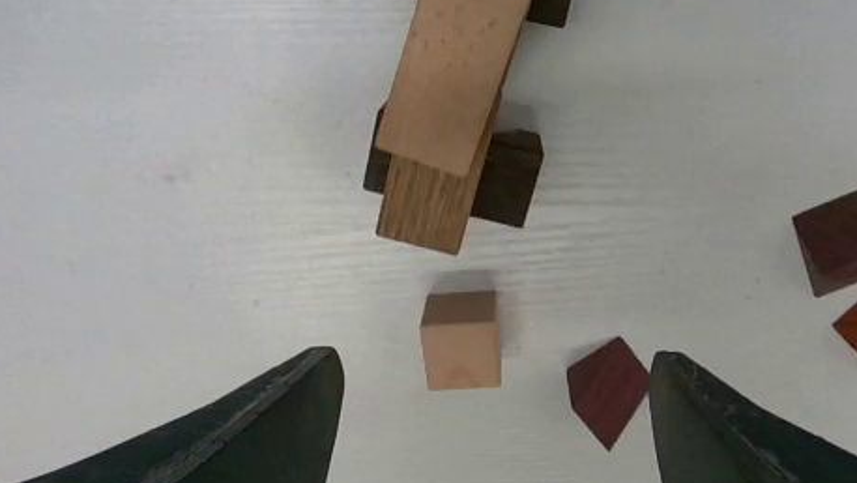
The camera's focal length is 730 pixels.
**Would pulling the reddish-brown block at (610, 380) toward the tan cube at (461, 326) mean dragging it to the right in the image?**
no

**If someone behind the camera can't find the reddish-brown block at (610, 380), should I say check to the left or right of the tan cube at (461, 326)?**
right

